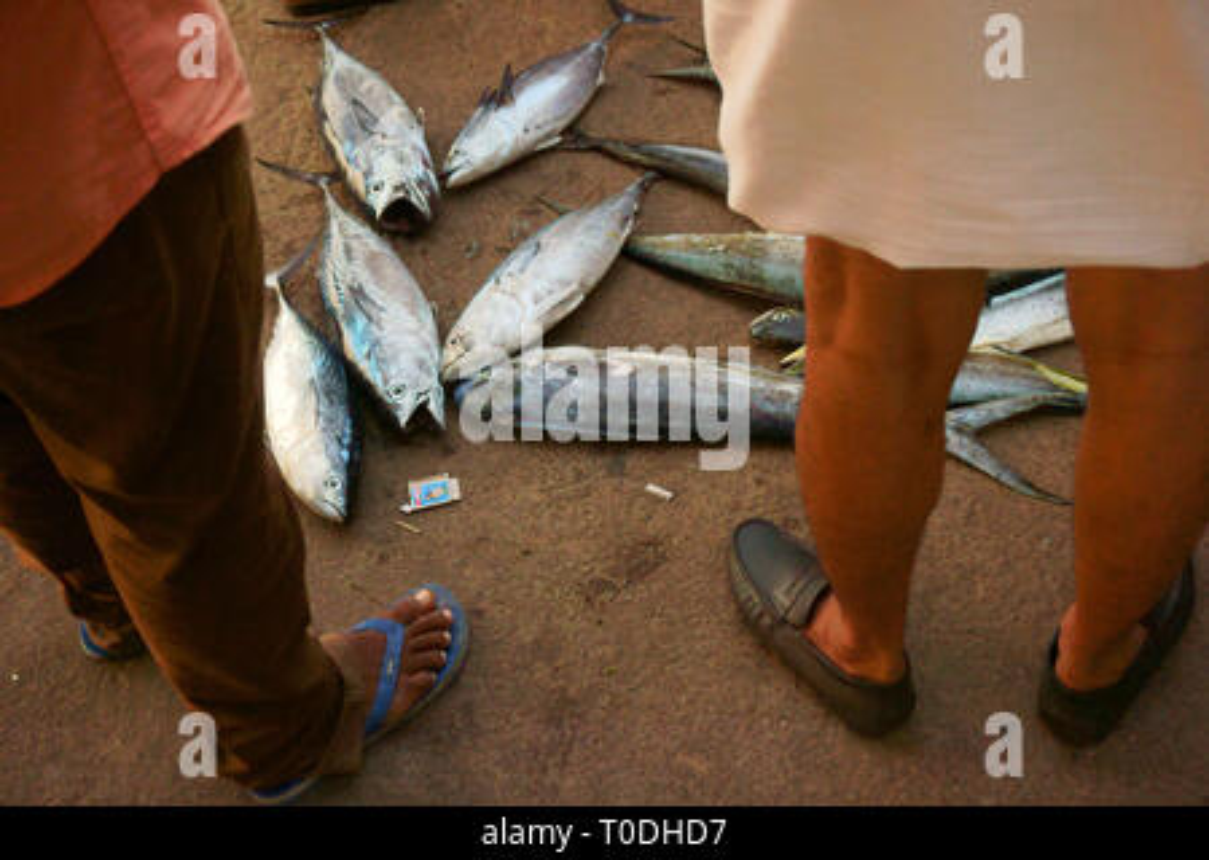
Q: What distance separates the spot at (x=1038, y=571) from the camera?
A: 165 centimetres
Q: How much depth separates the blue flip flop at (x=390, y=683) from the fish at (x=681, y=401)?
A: 26 centimetres
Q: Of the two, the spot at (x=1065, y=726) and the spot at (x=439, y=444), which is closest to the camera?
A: the spot at (x=1065, y=726)
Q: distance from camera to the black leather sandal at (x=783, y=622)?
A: 159 centimetres
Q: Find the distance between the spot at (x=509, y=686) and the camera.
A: 162 centimetres
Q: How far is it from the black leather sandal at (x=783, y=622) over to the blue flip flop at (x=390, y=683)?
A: 39 centimetres
